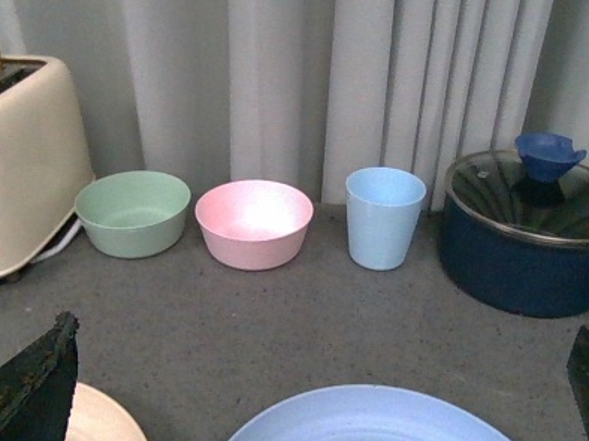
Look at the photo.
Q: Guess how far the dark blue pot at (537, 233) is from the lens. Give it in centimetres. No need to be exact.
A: 50 cm
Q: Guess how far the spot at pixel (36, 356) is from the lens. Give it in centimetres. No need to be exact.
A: 9 cm
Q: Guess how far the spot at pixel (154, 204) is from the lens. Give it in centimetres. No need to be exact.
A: 66 cm
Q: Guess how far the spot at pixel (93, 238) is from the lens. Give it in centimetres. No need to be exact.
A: 59 cm
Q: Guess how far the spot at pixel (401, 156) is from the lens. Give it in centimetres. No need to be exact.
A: 64 cm
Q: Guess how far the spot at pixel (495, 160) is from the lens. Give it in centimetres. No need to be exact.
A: 60 cm
